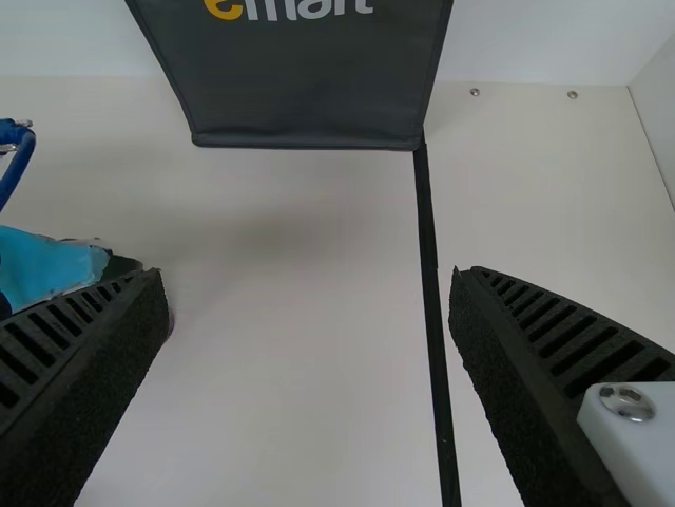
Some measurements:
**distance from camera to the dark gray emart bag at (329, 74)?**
approximately 44.1 cm

